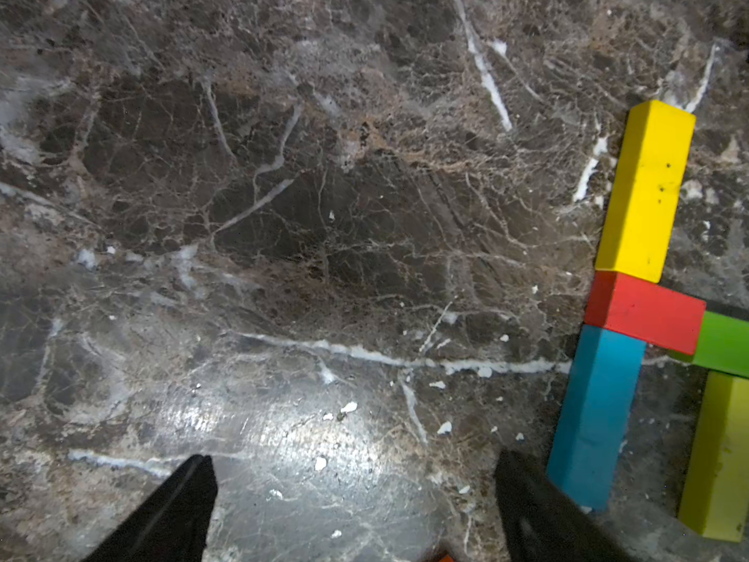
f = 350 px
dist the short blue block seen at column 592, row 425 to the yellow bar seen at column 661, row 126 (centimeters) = 15.6
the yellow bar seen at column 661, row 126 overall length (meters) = 0.089
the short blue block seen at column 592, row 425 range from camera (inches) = 7.3
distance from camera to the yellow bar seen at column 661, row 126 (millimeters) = 189
